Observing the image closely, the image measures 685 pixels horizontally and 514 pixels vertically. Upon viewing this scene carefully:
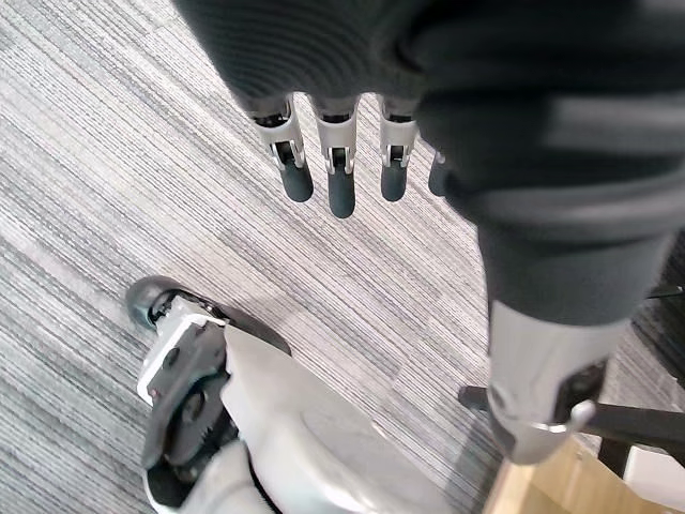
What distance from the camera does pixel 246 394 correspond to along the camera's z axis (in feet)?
0.410

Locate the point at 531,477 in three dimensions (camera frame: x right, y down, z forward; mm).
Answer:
(195, 231, 355)

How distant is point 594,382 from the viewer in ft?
0.207

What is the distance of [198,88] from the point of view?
479 mm

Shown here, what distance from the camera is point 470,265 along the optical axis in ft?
1.867

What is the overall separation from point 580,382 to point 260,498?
4.02 inches

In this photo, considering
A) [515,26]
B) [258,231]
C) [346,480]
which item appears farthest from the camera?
[258,231]

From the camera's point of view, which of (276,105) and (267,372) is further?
(267,372)

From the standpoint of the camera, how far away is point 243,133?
0.488m

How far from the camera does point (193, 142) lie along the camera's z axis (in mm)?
460

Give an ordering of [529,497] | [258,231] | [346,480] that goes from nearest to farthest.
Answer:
[346,480]
[529,497]
[258,231]

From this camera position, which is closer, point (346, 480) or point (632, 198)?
point (632, 198)

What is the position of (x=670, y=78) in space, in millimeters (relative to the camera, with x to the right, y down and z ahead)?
(38, -23, 39)

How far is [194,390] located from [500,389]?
0.150 metres

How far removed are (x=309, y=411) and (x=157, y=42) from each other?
23.01 inches

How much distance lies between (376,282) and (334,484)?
417 mm

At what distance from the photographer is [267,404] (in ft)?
0.388

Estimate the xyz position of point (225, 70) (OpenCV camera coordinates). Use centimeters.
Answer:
(-2.8, -4.2, 7.0)

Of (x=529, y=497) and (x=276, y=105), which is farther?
(x=529, y=497)

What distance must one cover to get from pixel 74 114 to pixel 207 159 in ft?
0.549

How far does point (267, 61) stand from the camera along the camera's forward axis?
67mm

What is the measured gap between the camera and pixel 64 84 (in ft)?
1.381
